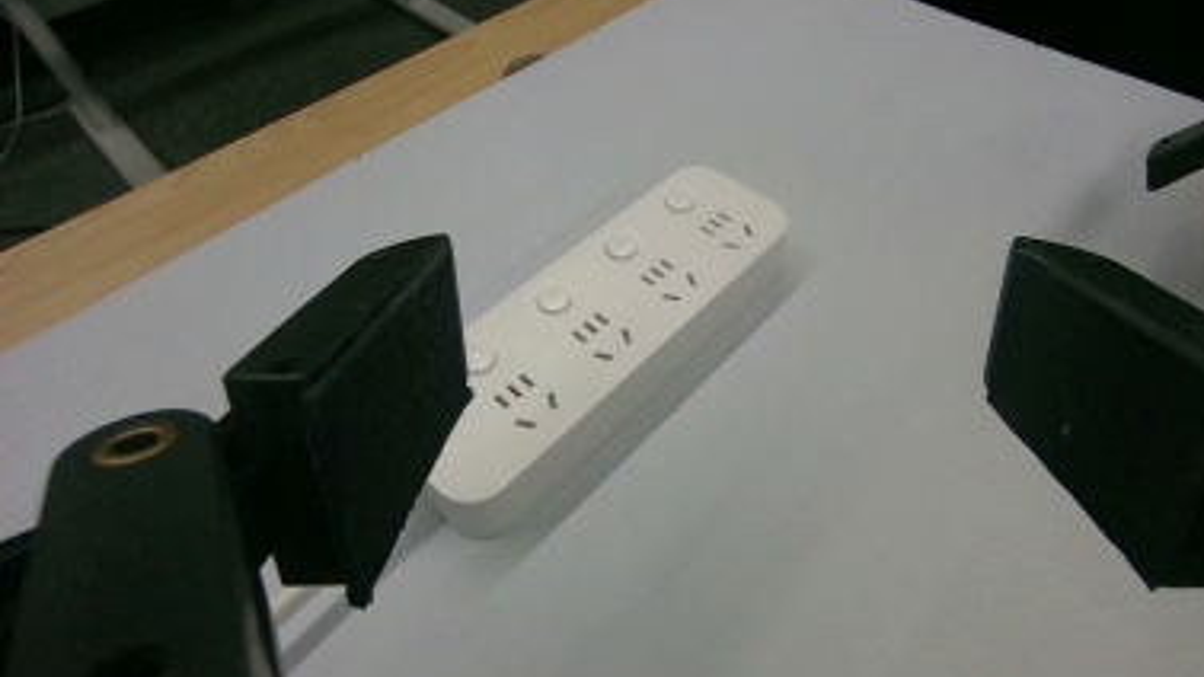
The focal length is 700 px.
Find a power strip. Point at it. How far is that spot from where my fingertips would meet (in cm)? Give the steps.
Where the fingertips would meet: at (739, 319), depth ≈ 11.2 cm
Power strip: at (598, 330), depth ≈ 29.4 cm
Ahead = object depth - fingertip depth = 29.4 - 11.2 = 18.2 cm
Right of the fingertips ≈ -4.3 cm
Down from the fingertips ≈ 0.8 cm
Distance = √(ahead² + right² + down²) = √(18.2² + (-4.3)² + 0.8²) = 18.7 cm
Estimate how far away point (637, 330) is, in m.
0.294
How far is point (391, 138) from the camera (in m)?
0.449
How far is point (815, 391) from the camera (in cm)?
31.2
